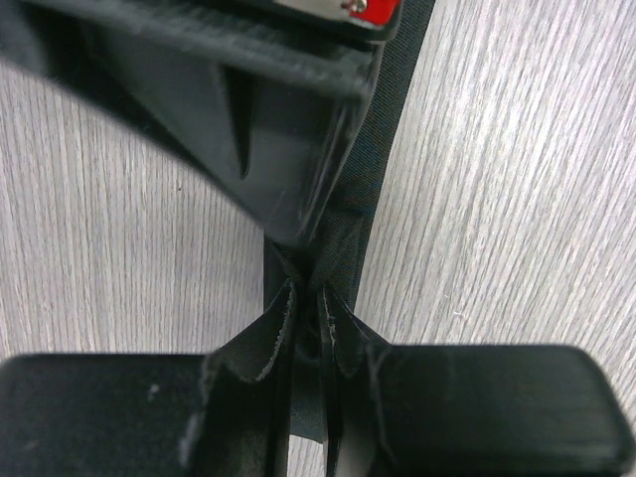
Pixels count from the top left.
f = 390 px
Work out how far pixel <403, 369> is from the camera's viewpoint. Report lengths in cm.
The camera is 3.4 cm from pixel <403, 369>.
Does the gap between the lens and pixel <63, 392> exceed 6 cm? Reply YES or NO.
NO
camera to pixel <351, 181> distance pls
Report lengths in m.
It's roughly 0.138 m from the lens.
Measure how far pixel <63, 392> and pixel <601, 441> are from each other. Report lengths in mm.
The distance is about 44 mm.
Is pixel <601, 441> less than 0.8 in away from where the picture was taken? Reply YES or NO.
NO
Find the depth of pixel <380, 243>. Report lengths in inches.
Close to 5.8 in.
